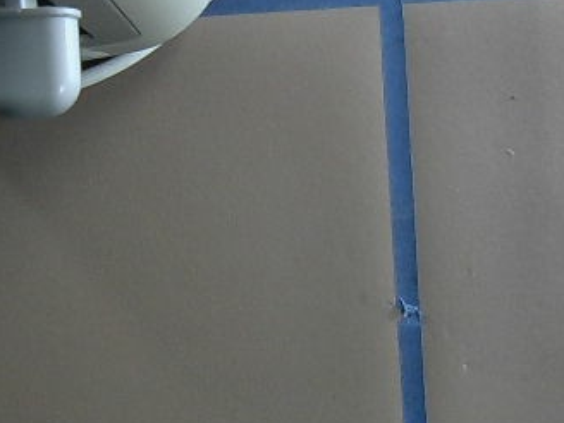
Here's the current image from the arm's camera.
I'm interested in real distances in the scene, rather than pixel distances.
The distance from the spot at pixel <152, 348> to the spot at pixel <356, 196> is 10.8 centimetres.
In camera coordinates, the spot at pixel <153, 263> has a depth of 33.9 centimetres.
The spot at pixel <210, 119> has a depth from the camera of 33.8 centimetres.
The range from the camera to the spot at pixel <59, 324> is 33.9 centimetres.
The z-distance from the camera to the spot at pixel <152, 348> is 34.0 centimetres.
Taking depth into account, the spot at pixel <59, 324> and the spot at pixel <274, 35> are 15.2 centimetres apart.
